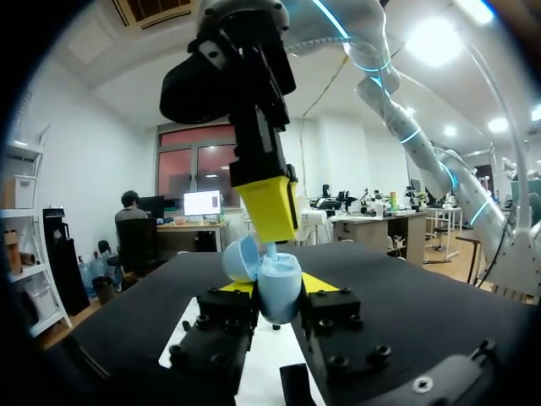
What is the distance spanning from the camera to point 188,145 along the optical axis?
107.99 inches

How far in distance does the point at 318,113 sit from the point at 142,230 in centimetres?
305.7

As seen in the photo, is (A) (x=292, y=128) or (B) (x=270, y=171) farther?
(A) (x=292, y=128)

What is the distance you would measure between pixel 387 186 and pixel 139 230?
375.0 centimetres

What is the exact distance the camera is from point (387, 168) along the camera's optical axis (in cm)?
290.9

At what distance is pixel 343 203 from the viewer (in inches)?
72.54

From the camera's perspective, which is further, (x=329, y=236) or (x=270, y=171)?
(x=329, y=236)

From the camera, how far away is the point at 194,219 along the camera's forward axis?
2229 mm

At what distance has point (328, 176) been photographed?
8.961 feet

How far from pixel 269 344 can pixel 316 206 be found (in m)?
1.630

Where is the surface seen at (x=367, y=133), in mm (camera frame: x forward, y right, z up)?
(2860, 1676, 1392)

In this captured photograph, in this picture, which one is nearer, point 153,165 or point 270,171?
point 270,171

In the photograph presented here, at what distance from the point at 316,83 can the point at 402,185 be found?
255.6 centimetres

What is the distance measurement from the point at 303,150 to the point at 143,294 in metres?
2.950

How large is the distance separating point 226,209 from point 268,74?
8.956ft

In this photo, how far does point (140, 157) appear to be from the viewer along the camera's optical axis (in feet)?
7.802

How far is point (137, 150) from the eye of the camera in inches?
89.02

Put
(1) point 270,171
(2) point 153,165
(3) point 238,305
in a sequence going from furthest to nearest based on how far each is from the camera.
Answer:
(2) point 153,165, (1) point 270,171, (3) point 238,305

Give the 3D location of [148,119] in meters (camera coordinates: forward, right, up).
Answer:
(2.141, -2.208, 1.477)

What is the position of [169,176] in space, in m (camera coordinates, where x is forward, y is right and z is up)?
(2.730, -1.957, 0.547)

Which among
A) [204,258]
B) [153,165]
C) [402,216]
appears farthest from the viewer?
[153,165]

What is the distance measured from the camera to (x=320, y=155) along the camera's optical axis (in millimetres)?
2881

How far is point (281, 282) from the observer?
0.258 feet
